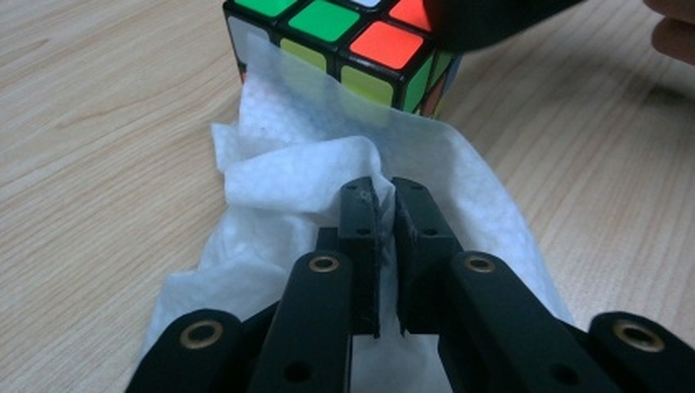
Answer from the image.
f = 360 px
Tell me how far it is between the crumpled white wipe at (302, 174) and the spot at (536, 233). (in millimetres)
86 millimetres.
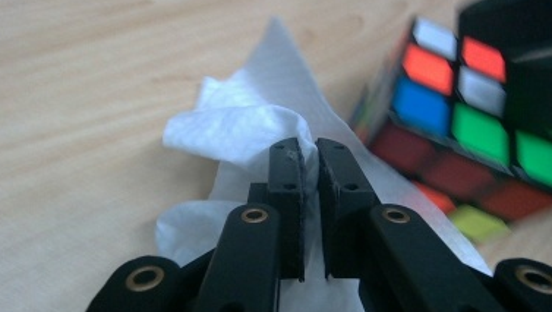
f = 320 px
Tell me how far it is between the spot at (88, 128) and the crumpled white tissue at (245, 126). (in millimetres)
78 millimetres.
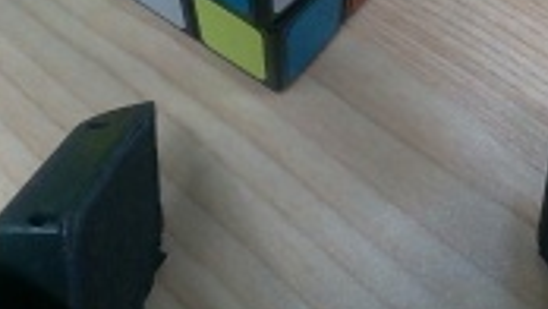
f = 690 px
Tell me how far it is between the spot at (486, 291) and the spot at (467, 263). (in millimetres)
5 millimetres.
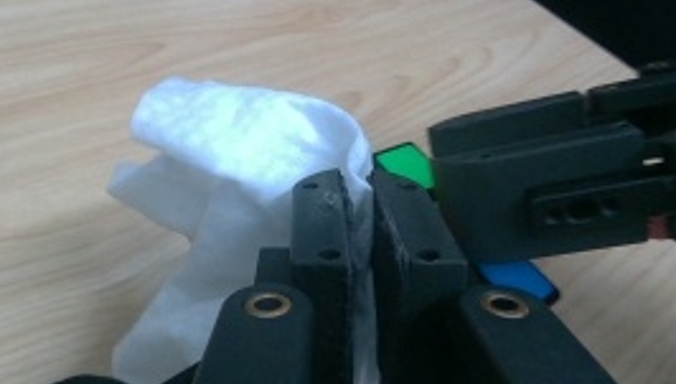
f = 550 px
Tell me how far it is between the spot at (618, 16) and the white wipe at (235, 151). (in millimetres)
1076 millimetres.
